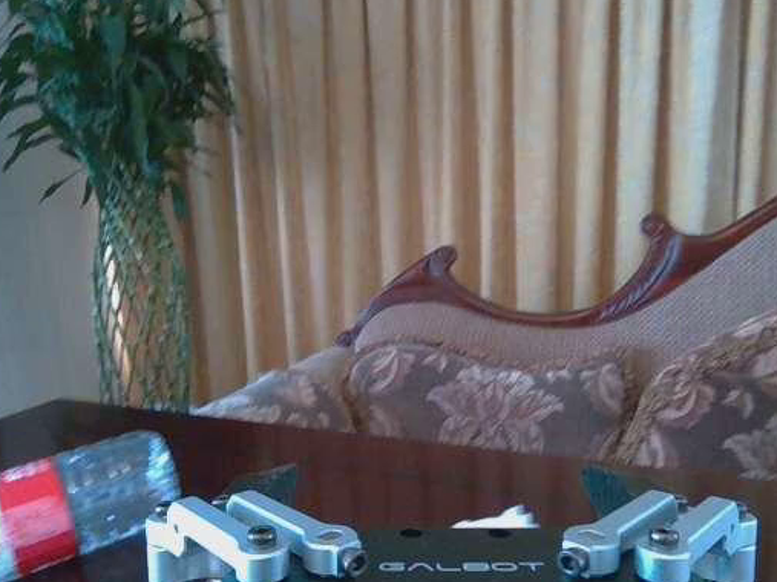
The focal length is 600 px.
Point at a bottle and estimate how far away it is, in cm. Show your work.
Location: (37, 518)
Endpoints: (23, 466), (59, 560)
Apparent span = sqrt((59 - 23)^2 + (560 - 466)^2) = 101 px
Actual span: about 5.9 cm
Depth = focal length * actual span / apparent span = 600 * 5.9 / 101 = 35.0 cm
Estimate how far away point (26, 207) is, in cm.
242.7
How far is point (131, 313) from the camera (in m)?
1.963
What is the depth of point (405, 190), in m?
2.280
